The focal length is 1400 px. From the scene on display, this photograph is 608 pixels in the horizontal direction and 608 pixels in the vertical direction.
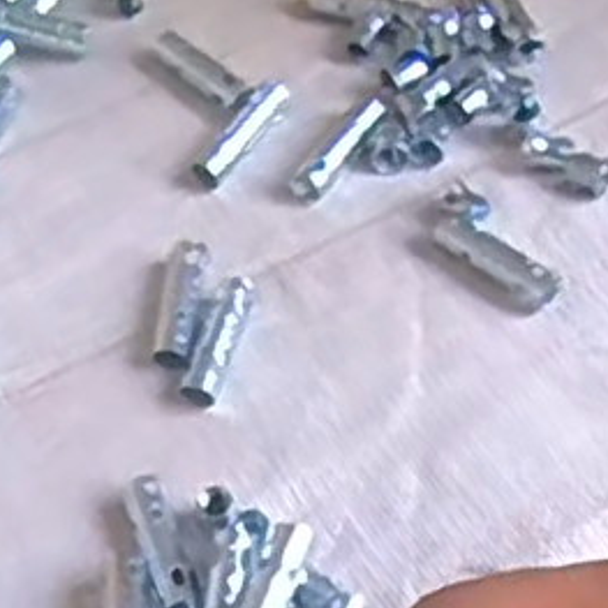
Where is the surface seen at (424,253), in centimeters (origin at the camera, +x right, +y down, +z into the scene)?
(3.5, -1.5, 41.2)

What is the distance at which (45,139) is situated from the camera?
1.466 feet

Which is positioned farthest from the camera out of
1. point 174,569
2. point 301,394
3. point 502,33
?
point 502,33

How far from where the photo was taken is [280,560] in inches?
13.10

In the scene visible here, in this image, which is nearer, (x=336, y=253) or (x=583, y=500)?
(x=583, y=500)

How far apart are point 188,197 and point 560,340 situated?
12.1cm

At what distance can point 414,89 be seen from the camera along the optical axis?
0.443 meters

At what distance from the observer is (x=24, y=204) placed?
0.431 meters

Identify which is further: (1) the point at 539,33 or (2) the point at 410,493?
(1) the point at 539,33

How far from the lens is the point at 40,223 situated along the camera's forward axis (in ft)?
1.401

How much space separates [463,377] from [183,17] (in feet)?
0.555

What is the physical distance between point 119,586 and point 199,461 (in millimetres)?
48

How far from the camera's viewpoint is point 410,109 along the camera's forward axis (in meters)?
0.439

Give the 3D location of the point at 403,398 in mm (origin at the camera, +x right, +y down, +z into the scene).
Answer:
(27, 26, 383)

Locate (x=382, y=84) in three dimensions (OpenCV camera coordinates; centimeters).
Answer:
(2.4, -6.8, 44.5)

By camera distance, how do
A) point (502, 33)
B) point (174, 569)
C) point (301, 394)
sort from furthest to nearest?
point (502, 33)
point (301, 394)
point (174, 569)

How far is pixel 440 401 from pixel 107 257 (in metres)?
0.110

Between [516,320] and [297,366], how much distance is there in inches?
2.50

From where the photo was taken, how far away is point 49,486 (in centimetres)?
37.0

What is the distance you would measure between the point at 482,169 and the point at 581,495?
0.115 metres

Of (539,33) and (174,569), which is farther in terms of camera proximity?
(539,33)

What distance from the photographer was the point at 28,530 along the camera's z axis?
362mm

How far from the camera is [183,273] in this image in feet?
1.321
